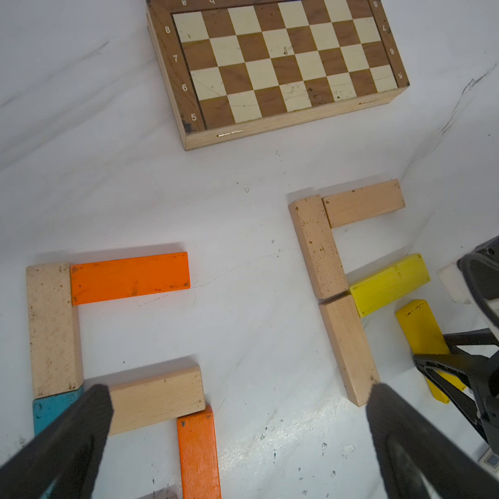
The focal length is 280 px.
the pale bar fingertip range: 0.236m
